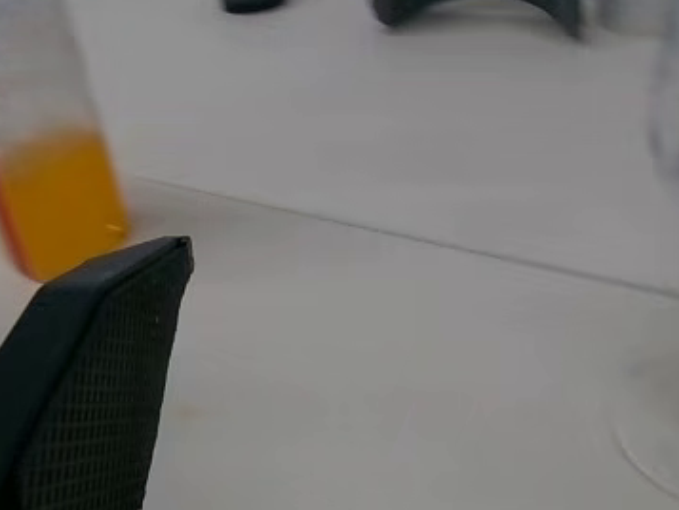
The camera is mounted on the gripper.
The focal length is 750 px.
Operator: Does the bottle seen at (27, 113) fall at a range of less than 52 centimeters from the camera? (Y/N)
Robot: Y.
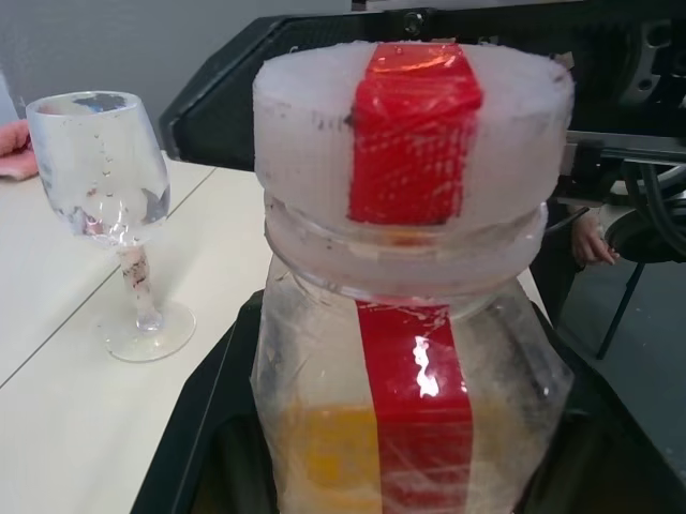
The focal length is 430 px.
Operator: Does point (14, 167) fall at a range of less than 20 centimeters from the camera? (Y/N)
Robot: N.
